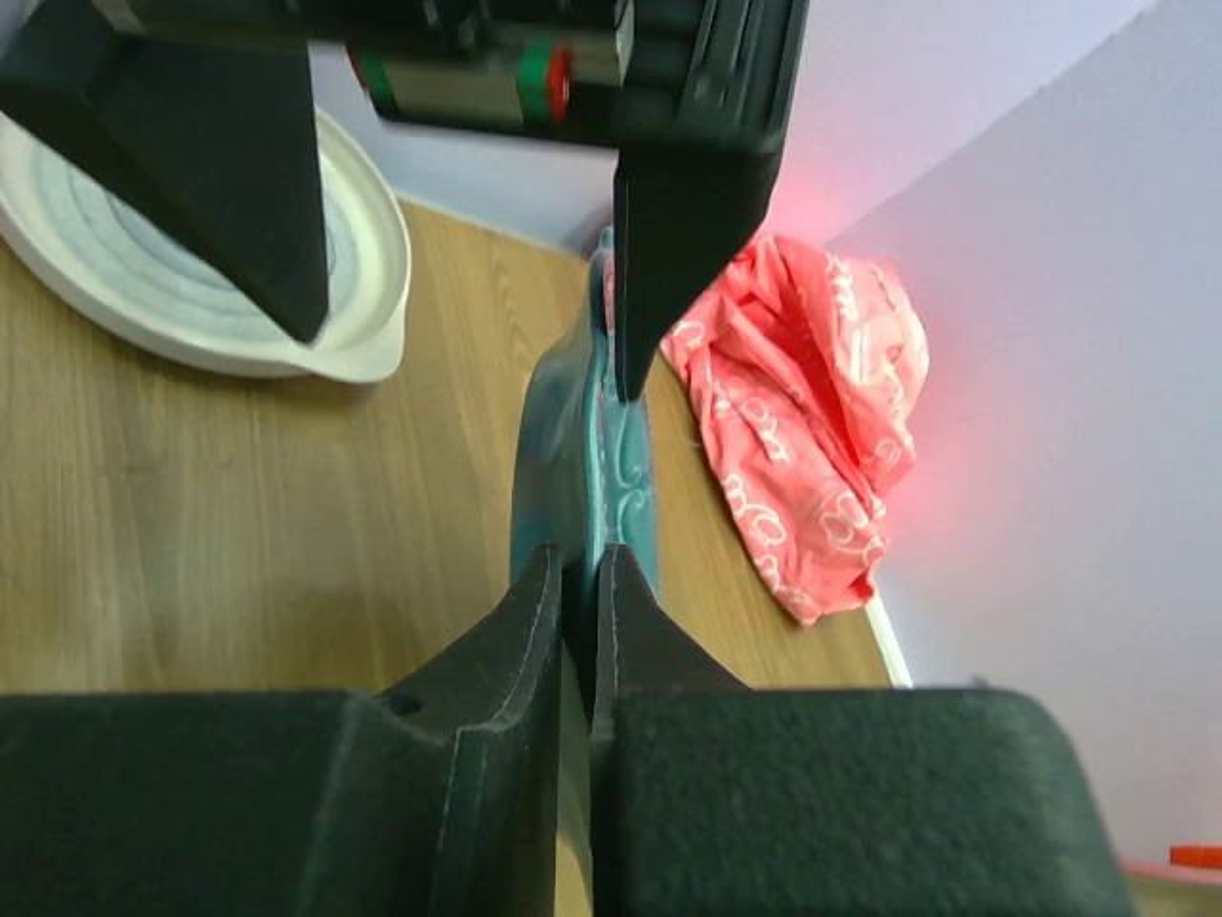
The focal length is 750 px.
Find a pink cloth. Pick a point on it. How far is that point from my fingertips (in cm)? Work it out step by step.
Where the fingertips would meet: pixel (585, 562), depth ≈ 14.9 cm
Pink cloth: pixel (799, 358), depth ≈ 57.2 cm
Ahead = object depth - fingertip depth = 57.2 - 14.9 = 42.3 cm
Right of the fingertips ≈ 14.6 cm
Down from the fingertips ≈ -9.9 cm
Distance = √(ahead² + right² + down²) = √(42.3² + 14.6² + (-9.9)²) = 45.8 cm
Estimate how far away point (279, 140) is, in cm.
16.0
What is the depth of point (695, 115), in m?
0.102
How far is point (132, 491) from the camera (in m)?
0.288
